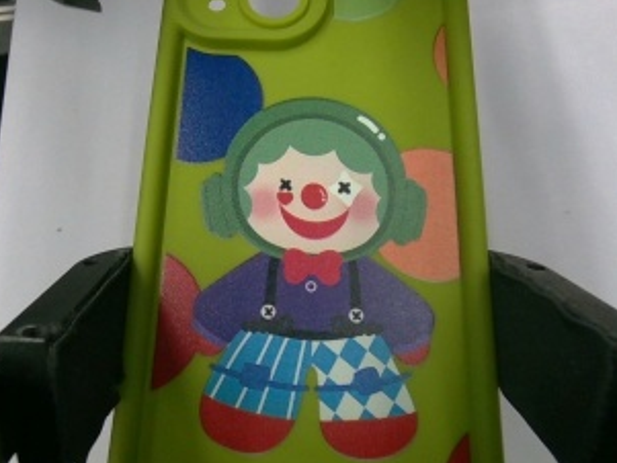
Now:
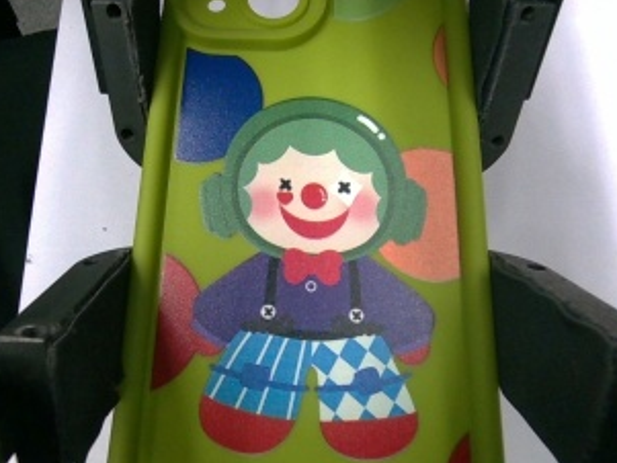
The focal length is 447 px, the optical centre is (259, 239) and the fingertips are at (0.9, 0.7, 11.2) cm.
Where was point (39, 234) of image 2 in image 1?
out of view
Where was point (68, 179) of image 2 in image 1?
[23, 186]
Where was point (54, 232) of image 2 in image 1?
[11, 236]
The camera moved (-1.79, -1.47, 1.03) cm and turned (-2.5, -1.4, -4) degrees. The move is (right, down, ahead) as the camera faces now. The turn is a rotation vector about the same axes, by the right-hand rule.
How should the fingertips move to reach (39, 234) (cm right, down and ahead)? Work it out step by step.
Same point in image 1: out of view, so can't triangulate
Depth ≈ 19.4 cm
Right of the camera = (x - centre x) × depth / focal length = (39 - 259) × 19.4 / 447 = -9.5 cm
Down from the camera = (y - centre y) × depth / focal length = (234 - 239) × 19.4 / 447 = -0.2 cm
Offset = (right, down, depth) - fingertips = (-9.5, -0.2, 19.4) - (0.9, 0.7, 11.2) = (-10.4, -0.9, 8.2) cm
Between the fingers? no
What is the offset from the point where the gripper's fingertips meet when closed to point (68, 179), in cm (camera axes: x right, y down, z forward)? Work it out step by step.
Same point in image 1: (23, 186)
Lens distortion: small
Corrected for the turn = (23, 186) rotated by (2.5, 1.4, 4) degrees = (40, 151)
Parallax in x = 40 - 68 = -28 px
Pixels from centre = 40 - 259 = -219 px
Depth = (focal length × move right - pixels from centre × move ahead) / parallax = (447 × (-1.79) - (-219) × 1.03) / (-28) = (-800.13 - (-225.57)) / (-28) = -574.56 / (-28) = 20.5 cm
Right of the camera = (x - centre x) × depth / focal length = (68 - 259) × 20.5 / 447 = -8.8 cm
Down from the camera = (y - centre y) × depth / focal length = (179 - 239) × 20.5 / 447 = -2.8 cm
Offset = (right, down, depth) - fingertips = (-8.8, -2.8, 20.5) - (0.9, 0.7, 11.2) = (-9.7, -3.5, 9.3) cm
Between the fingers? no
